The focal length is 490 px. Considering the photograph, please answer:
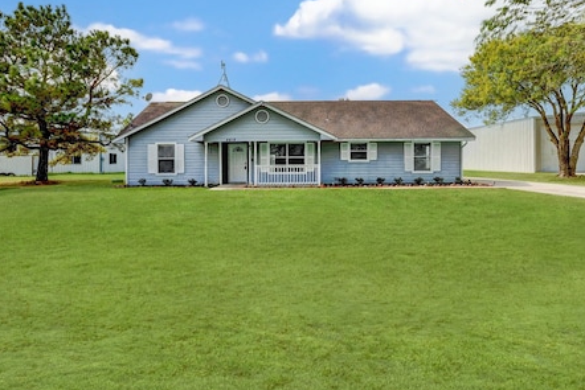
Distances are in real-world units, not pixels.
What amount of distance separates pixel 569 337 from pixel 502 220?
328 inches

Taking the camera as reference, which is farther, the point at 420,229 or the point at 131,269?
the point at 420,229

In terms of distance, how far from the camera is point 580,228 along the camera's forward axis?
12116 mm

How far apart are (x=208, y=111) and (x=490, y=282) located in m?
21.1

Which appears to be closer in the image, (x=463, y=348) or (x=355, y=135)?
(x=463, y=348)

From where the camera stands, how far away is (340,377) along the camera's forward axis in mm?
4364

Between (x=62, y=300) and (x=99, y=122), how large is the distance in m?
25.7

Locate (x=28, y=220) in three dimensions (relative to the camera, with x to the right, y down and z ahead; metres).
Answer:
(-7.38, 0.68, 14.06)

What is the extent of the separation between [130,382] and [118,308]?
2479mm

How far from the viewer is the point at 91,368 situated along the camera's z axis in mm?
4651

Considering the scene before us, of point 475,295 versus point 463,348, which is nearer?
point 463,348

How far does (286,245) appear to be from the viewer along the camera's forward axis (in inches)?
419

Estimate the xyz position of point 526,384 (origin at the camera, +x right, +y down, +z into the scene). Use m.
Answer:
(1.95, 1.57, 4.20)

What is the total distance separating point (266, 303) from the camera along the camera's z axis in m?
6.78

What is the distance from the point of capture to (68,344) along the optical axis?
5358 mm

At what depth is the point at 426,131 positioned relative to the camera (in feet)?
88.2

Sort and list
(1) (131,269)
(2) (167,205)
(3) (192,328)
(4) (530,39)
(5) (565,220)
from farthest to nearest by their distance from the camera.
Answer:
1. (2) (167,205)
2. (5) (565,220)
3. (4) (530,39)
4. (1) (131,269)
5. (3) (192,328)

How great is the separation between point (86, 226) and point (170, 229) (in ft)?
7.70

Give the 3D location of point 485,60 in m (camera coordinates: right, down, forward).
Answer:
(12.76, -8.95, 31.89)

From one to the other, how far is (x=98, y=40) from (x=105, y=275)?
26.4 metres

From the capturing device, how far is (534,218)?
526 inches

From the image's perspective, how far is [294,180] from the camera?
25.6m

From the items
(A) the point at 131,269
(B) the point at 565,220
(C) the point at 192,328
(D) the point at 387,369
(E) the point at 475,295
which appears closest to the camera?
(D) the point at 387,369
